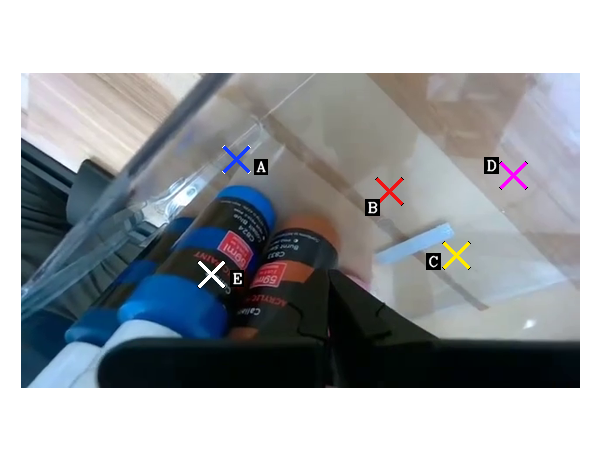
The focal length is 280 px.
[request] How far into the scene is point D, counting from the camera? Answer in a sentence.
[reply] It's 11.6 centimetres away.
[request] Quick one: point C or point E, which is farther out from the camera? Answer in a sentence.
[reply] Point C is the farther one.
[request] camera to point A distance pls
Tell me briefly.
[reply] 13.6 centimetres.
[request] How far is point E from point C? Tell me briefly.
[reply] Close to 12.0 centimetres.
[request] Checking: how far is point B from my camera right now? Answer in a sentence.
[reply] I'd say 13.1 centimetres.
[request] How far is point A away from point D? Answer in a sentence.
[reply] It's about 12.1 centimetres.
